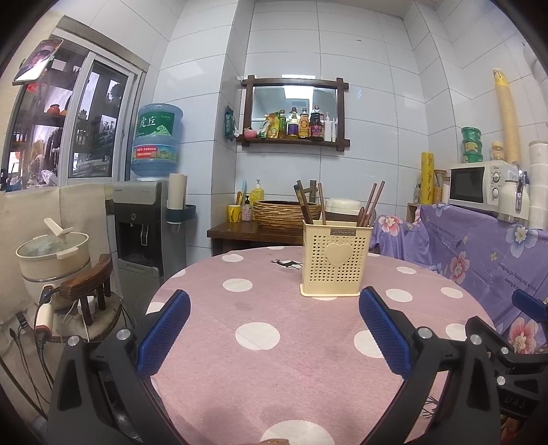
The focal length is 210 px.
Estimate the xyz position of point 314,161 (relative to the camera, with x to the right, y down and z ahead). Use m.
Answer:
(0.273, -0.467, 1.371)

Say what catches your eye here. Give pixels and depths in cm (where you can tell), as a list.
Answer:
- pot (51, 256)
- cream perforated utensil holder (336, 258): 40.3 cm
- woven basket (284, 214): 102.6 cm
- round pink polka-dot table (260, 342): 27.8 cm
- water dispenser (144, 222)

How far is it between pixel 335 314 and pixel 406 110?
164.4 cm

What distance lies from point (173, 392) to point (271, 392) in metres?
0.11

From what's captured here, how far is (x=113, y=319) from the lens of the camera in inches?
16.23

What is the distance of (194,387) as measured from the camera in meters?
0.18

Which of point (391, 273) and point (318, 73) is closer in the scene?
point (391, 273)

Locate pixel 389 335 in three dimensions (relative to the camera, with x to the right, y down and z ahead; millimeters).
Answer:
(49, 45, 72)

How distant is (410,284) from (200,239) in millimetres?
1031

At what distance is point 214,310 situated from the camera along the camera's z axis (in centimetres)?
35.2

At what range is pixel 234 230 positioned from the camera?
3.468 feet

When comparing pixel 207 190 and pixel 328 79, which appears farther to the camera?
pixel 328 79

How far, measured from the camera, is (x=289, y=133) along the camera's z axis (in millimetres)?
1270

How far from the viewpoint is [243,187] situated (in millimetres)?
1410

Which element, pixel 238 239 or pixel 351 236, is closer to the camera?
pixel 351 236

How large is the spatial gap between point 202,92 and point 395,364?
4.369 feet

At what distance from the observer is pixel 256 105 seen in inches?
53.12

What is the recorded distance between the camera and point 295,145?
136.5 cm
